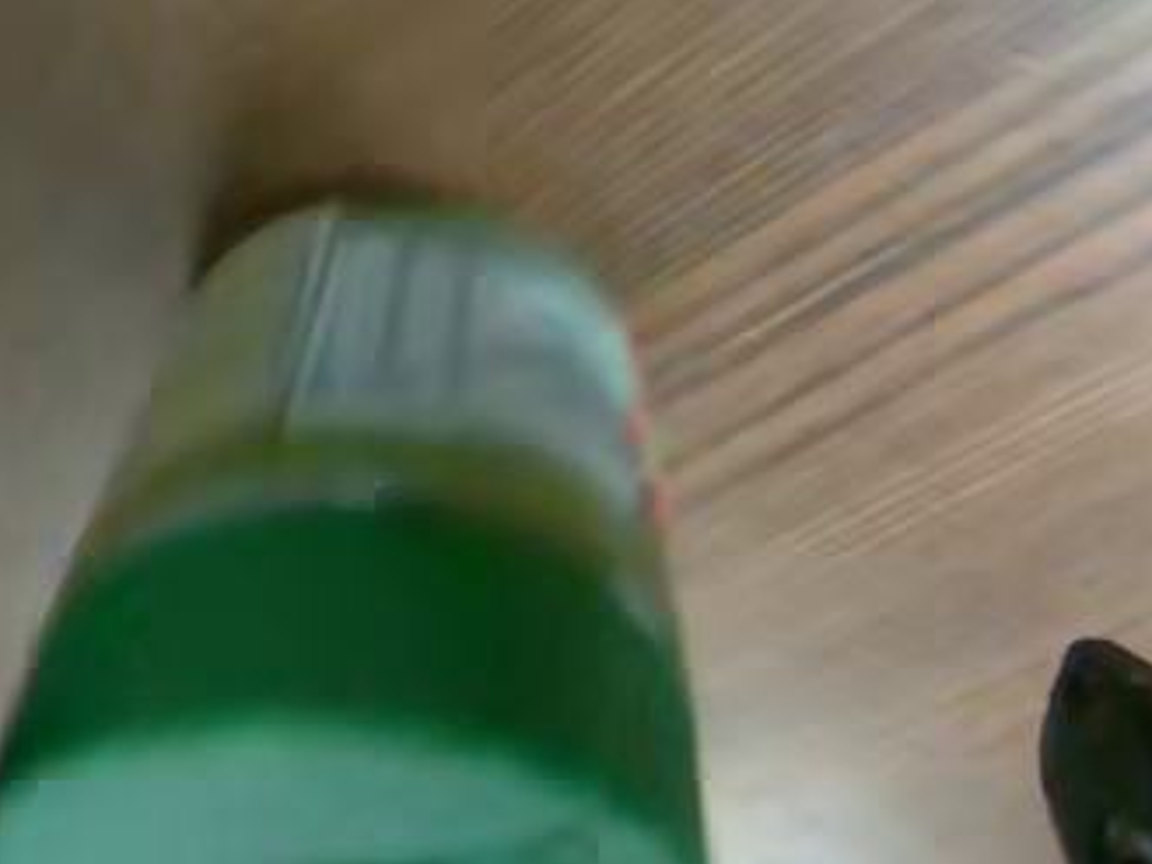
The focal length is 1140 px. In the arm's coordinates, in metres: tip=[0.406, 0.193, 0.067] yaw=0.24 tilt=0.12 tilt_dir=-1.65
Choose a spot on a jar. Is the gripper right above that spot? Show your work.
Jar: pixel (386, 606)
Where the gripper would land: (474, 703)
Error right in the picture ~ -0.007 m
Error up in the picture ~ 0.009 m
Picture right, in the arm's axes = (cos(yaw), sin(yaw)) = (cos(0.24), sin(0.24)) = (0.971, 0.238)
Picture up, in the arm's axes = (-sin(yaw), cos(yaw)) = (-0.238, 0.971)
Move = error right * picture right + error up * picture up = -0.007 * (0.971, 0.238) + 0.009 * (-0.238, 0.971) = (-0.009, 0.007) m
New position = tip + move = (0.406, 0.193) + (-0.009, 0.007) = (0.397, 0.200) m
Distance to move = sqrt((-0.009)**2 + 0.007**2) = 0.011 m
Lined up (within 0.02 m)? 0.011 < 0.02, so yes
